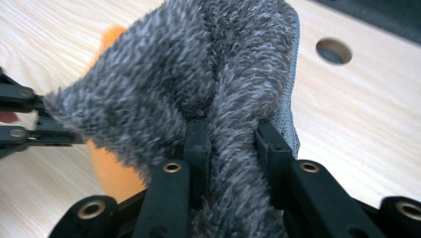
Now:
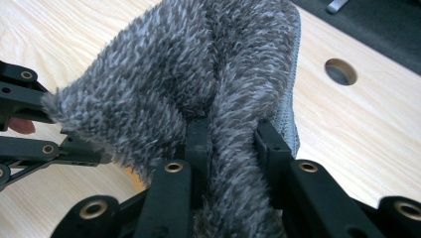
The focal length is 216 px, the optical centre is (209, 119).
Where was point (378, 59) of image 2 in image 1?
[374, 35]
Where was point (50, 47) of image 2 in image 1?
[34, 54]
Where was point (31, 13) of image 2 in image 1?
[15, 23]
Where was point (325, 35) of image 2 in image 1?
[314, 15]
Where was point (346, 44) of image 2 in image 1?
[338, 22]
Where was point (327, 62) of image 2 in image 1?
[318, 43]
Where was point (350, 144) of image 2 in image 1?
[348, 125]
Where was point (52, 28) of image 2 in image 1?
[35, 35]
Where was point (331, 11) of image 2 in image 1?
out of view
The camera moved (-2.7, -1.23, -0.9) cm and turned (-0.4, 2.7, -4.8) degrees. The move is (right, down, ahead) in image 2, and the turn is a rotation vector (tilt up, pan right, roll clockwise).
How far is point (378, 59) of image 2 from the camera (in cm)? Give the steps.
Match in image 1: (374, 35)
Lens distortion: small
With the camera's turn undone = (374, 35) rotated by (0.4, -2.7, 4.8) degrees = (365, 49)
Shift in x = 365 − 378 = -13 px
Pixels from centre = 365 − 209 = 156 px
Depth = (focal length × move right − pixels from centre × move ahead) ÷ shift = (216 × (-2.7) − 156 × (-0.9)) ÷ (-13) = (-583.2 − (-140.4)) ÷ (-13) = -442.8 ÷ (-13) = 34.1 cm
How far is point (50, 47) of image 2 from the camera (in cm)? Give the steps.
Match in image 1: (34, 54)
Lens distortion: small
With the camera's turn undone = (34, 54) rotated by (0.4, -2.7, 4.8) degrees = (23, 34)
Shift in x = 23 − 50 = -27 px
Pixels from centre = 23 − 209 = -186 px
Depth = (focal length × move right − pixels from centre × move ahead) ÷ shift = (216 × (-2.7) − (-186) × (-0.9)) ÷ (-27) = (-583.2 − 167.4) ÷ (-27) = -750.6 ÷ (-27) = 27.8 cm
